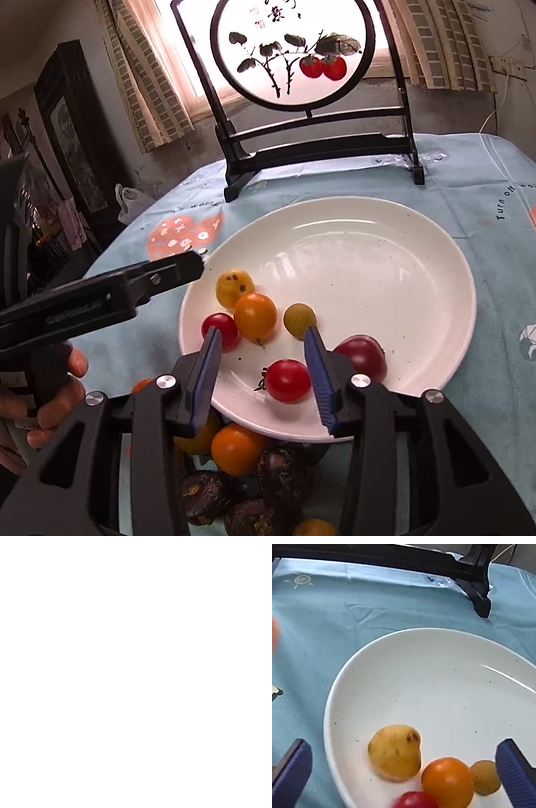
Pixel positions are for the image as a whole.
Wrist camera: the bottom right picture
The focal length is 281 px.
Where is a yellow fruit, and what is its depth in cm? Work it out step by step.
Position in the image: (395, 753)
Endpoints: (367, 753), (421, 753)
Apparent span = 421 − 367 = 54 px
True span ≈ 3.6 cm
Depth = focal length × true span / apparent span = 281 × 3.6 / 54 = 18.7 cm
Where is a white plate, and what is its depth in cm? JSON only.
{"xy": [462, 669], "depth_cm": 30.0}
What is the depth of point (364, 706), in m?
0.225
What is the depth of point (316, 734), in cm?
20.6
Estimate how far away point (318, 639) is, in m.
0.284
